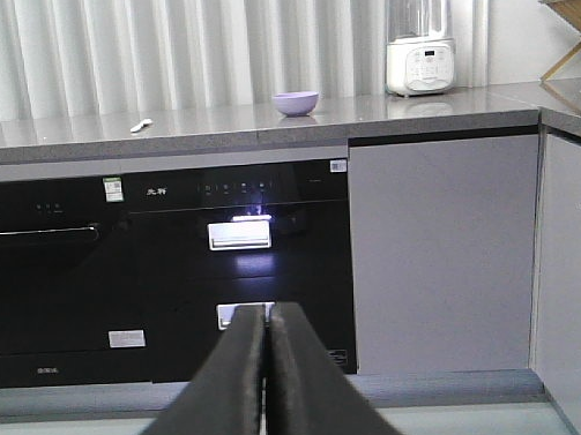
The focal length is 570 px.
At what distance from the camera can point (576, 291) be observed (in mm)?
1329

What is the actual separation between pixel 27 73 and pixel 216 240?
1.06 meters

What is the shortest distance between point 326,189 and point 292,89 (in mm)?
681

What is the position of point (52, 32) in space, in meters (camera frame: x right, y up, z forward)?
(-0.838, 0.652, 1.984)

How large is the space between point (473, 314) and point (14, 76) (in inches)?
68.89

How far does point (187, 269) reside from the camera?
1540 mm

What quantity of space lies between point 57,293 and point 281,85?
3.293 feet

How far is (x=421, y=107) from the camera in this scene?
155.9 cm

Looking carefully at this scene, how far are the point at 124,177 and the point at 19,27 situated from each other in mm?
910

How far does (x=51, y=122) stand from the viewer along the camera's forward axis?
185.2 cm

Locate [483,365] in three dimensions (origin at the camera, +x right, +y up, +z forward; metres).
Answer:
(0.531, -0.408, 1.625)

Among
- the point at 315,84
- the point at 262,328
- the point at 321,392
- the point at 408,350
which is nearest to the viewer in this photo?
the point at 321,392

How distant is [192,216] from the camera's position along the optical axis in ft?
4.89

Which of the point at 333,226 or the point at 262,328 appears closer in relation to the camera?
the point at 262,328

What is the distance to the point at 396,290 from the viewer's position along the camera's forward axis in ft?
5.09

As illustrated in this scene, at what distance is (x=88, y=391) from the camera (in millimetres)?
1670

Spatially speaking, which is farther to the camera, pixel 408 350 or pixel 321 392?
pixel 408 350

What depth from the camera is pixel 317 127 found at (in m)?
1.41

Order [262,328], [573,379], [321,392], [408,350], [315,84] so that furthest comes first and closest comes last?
[315,84], [408,350], [573,379], [262,328], [321,392]

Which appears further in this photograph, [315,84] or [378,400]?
[315,84]

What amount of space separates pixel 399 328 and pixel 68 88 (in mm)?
1399

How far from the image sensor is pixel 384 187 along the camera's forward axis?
146.0cm

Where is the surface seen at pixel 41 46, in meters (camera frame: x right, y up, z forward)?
(-0.889, 0.611, 2.007)
